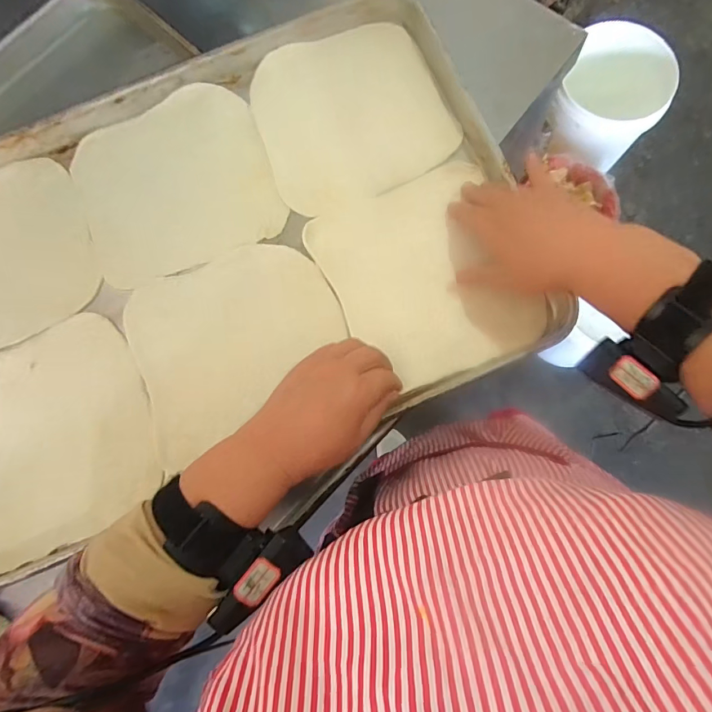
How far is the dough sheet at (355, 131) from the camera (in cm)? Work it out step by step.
Opposite edges: (264, 148), (438, 88)
Actual span ≈ 19.2 cm
Apparent span = √((438 - 264)² + (148 - 88)²) = 184 px
Focal length ≈ 420 px
Depth = focal length × actual span / apparent span = 420 × 19.2 / 184 = 43.8 cm
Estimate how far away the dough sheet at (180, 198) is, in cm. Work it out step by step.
Opposite edges: (86, 216), (265, 148)
Actual span ≈ 19.6 cm
Apparent span = √((265 - 86)² + (216 - 148)²) = 191 px
Depth = focal length × actual span / apparent span = 420 × 19.6 / 191 = 43.1 cm
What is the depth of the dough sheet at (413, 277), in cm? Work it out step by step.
Opposite edges: (385, 192), (475, 368)
Actual span ≈ 18.8 cm
Apparent span = √((475 - 385)² + (368 - 192)²) = 198 px
Depth = focal length × actual span / apparent span = 420 × 18.8 / 198 = 39.9 cm
